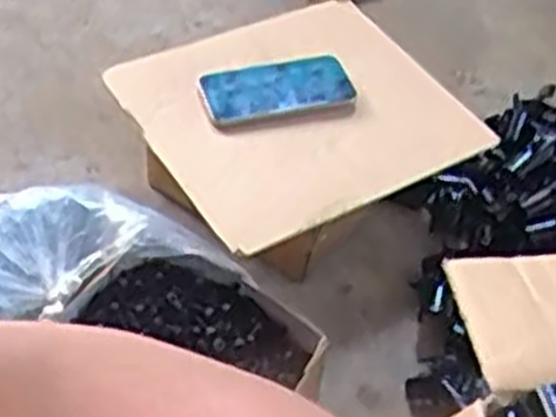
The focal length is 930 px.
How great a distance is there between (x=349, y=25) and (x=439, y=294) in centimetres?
32.4

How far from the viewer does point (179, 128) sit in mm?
866

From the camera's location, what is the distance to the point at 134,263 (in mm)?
787

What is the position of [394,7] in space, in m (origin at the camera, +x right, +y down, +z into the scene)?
(0.151, -0.261, 1.215)

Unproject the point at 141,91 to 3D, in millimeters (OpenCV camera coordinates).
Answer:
(-132, -114, 897)

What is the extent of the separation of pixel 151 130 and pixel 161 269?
149 mm

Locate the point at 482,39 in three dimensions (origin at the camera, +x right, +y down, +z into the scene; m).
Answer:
(0.271, -0.224, 1.243)

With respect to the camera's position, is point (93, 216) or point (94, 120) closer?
point (93, 216)

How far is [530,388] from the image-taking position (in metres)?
0.679

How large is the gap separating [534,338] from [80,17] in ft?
2.301

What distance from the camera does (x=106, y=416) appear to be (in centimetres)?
31.3

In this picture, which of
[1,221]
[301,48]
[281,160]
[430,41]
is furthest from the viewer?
[430,41]

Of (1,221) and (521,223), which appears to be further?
(521,223)

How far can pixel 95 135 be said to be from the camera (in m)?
0.995

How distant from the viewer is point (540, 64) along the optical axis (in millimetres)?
1175

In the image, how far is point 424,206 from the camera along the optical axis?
0.970 m

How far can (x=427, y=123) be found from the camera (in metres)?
0.907

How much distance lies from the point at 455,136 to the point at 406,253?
0.396 feet

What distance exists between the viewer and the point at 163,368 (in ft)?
1.134

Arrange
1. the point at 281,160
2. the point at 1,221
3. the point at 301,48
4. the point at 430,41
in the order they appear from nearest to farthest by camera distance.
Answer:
the point at 1,221
the point at 281,160
the point at 301,48
the point at 430,41

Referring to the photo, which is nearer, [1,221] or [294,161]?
[1,221]

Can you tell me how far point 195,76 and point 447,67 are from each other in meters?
0.360

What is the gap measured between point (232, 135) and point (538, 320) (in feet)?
1.045
